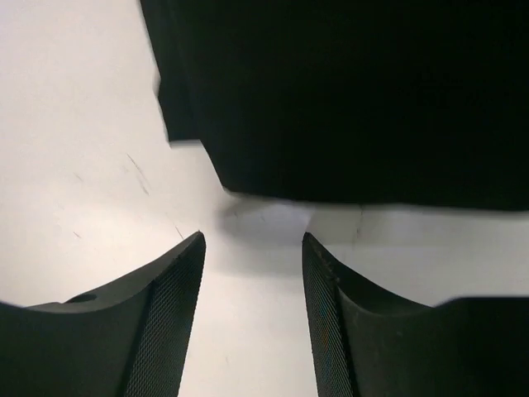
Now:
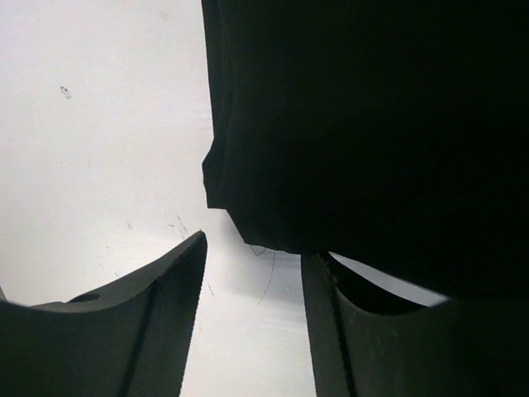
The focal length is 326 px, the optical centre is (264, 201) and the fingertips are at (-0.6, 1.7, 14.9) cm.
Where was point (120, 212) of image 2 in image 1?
[64, 164]
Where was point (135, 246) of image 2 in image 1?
[91, 200]
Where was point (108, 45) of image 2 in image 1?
out of view
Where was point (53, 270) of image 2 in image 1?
[7, 244]
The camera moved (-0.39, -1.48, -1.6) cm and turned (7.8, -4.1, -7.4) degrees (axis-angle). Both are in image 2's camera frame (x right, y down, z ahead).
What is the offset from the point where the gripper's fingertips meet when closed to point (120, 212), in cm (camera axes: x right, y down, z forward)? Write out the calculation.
Match in image 1: (64, 164)
Lens distortion: small
Without the rotation = (64, 164) rotated by (-7.8, 4.1, 7.4) degrees = (100, 186)
Shift in y = 186 - 212 = -26 px
Pixels from centre = 186 - 201 = -15 px
Depth = (focal length × move down - pixels from centre × move ahead) / shift = (326 × (-1.48) - (-15) × (-1.6)) / (-26) = (-482.48 - 24) / (-26) = -506.48 / (-26) = 19.5 cm
Right of the camera = (x - centre x) × depth / focal length = (120 - 264) × 19.5 / 326 = -8.6 cm
Down from the camera = (y - centre y) × depth / focal length = (212 - 201) × 19.5 / 326 = 0.7 cm
From the fingertips = (right, down, depth) - fingertips = (-8.6, 0.7, 19.5) - (-0.6, 1.7, 14.9) = (-8.0, -1.0, 4.6) cm
Between the fingers? no
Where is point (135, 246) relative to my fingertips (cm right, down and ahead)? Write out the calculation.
Match in image 1: (91, 200)
Lens distortion: small
Without the rotation = (91, 200) rotated by (-7.8, 4.1, 7.4) degrees = (118, 224)
Shift in y = 224 - 246 = -22 px
Pixels from centre = 224 - 201 = 23 px
Depth = (focal length × move down - pixels from centre × move ahead) / shift = (326 × (-1.48) - 23 × (-1.6)) / (-22) = (-482.48 - (-36.8)) / (-22) = -445.68 / (-22) = 20.3 cm
Right of the camera = (x - centre x) × depth / focal length = (135 - 264) × 20.3 / 326 = -8.0 cm
Down from the camera = (y - centre y) × depth / focal length = (246 - 201) × 20.3 / 326 = 2.8 cm
From the fingertips = (right, down, depth) - fingertips = (-8.0, 2.8, 20.3) - (-0.6, 1.7, 14.9) = (-7.4, 1.1, 5.4) cm
Between the fingers? no
